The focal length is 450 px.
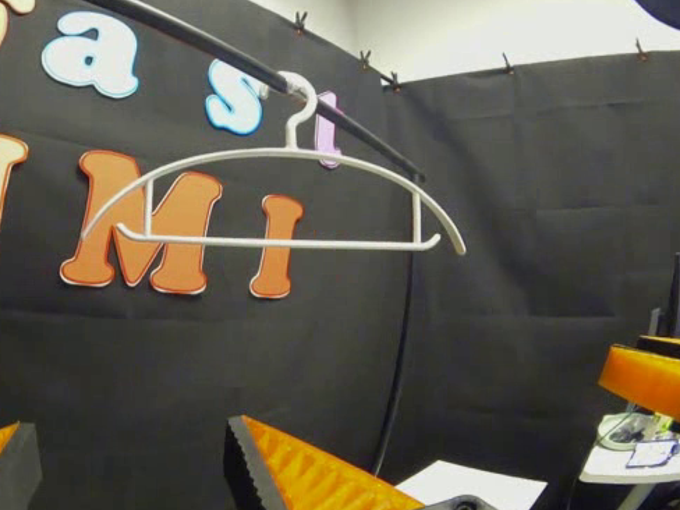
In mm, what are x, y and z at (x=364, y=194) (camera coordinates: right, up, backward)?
(81, 205, -1381)

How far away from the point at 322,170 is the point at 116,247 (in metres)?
0.646

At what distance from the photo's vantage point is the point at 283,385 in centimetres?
112.7

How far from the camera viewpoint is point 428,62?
7.954 feet

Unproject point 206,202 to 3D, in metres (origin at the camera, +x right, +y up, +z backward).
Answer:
(-0.293, 0.132, -0.949)

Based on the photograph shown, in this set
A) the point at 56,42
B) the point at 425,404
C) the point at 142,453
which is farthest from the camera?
the point at 425,404

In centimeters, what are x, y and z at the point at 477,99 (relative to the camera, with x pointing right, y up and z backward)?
(54.6, 58.1, -147.8)

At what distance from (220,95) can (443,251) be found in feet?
2.860

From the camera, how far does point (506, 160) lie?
1482 millimetres

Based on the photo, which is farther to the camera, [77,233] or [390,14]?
[390,14]

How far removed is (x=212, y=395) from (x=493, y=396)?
37.76 inches

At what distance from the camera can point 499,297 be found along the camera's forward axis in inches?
56.83

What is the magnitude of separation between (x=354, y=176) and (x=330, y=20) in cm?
173.1

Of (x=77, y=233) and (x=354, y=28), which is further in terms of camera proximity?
(x=354, y=28)

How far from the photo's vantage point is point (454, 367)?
138.4 centimetres

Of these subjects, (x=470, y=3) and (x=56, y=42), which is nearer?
(x=56, y=42)

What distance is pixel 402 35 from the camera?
251.5 cm

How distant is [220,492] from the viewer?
1.007 metres

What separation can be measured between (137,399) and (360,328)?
0.703 meters

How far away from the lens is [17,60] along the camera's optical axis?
0.627m

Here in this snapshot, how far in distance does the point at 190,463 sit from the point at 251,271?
55.4 cm

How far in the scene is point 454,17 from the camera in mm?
2370

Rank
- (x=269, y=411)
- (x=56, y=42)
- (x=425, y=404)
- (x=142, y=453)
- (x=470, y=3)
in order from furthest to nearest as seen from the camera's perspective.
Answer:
(x=470, y=3), (x=425, y=404), (x=269, y=411), (x=142, y=453), (x=56, y=42)
